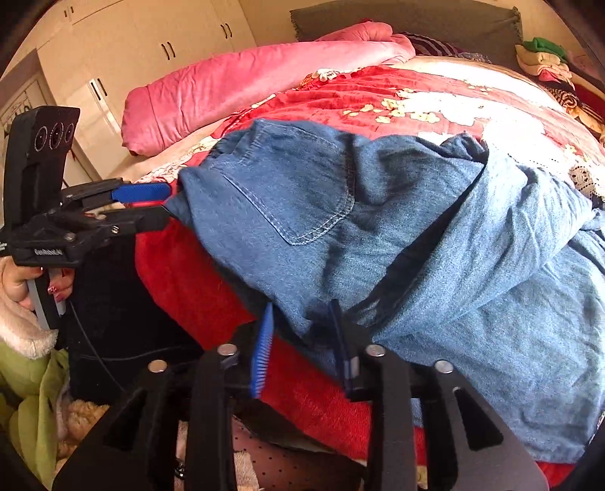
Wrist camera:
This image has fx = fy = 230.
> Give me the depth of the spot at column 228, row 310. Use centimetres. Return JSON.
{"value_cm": 17.2}
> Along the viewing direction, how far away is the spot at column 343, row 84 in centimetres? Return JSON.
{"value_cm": 44.3}
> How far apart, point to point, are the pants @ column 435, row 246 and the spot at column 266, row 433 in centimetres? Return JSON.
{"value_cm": 34.8}
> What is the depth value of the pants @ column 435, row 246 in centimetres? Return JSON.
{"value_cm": 11.1}
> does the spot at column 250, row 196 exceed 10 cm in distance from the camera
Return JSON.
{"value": true}
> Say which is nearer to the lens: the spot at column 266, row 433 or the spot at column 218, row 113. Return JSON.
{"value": "spot at column 266, row 433"}
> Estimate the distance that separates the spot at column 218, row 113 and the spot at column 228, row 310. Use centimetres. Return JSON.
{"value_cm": 63.1}
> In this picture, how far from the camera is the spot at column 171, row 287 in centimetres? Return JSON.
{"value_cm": 21.5}
